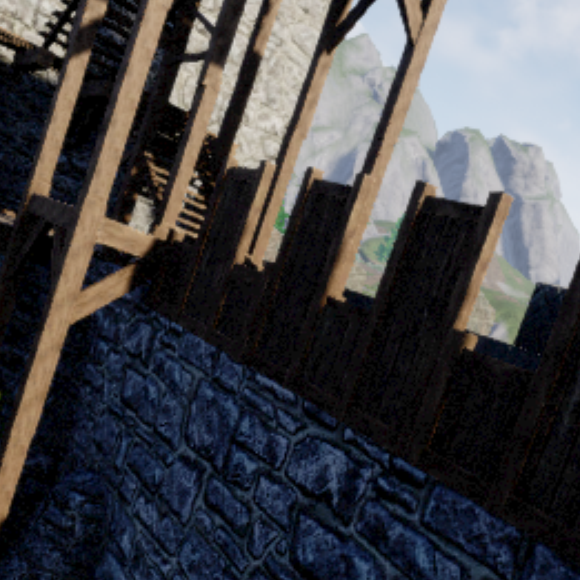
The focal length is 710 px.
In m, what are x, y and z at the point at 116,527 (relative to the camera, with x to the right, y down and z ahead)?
(-2.23, 3.21, 9.66)

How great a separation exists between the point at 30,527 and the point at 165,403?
2.88m

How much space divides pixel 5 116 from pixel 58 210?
350 inches

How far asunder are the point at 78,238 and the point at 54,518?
3.78m

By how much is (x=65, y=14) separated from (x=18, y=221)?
5486mm

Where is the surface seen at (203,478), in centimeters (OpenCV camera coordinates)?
(-94, 218, 814)

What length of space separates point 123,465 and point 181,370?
1758 millimetres

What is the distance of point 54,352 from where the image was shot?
33.3ft

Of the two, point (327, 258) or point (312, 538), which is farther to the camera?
point (327, 258)

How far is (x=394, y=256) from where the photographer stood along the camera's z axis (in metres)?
6.29

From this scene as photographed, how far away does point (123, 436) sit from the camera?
1029 centimetres

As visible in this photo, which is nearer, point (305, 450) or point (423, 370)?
point (423, 370)

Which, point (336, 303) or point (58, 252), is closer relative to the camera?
point (336, 303)

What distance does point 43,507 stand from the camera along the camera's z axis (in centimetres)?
1047

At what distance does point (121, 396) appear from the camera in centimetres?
1073

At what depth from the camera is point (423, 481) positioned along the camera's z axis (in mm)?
5302

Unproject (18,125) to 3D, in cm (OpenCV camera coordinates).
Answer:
(-601, -356, 1906)

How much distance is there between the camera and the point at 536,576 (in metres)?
4.19

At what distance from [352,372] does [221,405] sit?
244cm

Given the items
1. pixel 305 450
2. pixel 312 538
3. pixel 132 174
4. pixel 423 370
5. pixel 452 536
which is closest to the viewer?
pixel 452 536

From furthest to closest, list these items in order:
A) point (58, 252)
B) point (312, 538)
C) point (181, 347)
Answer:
point (58, 252), point (181, 347), point (312, 538)

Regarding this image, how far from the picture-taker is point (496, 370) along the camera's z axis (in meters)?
4.94

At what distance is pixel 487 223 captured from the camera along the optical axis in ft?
17.9
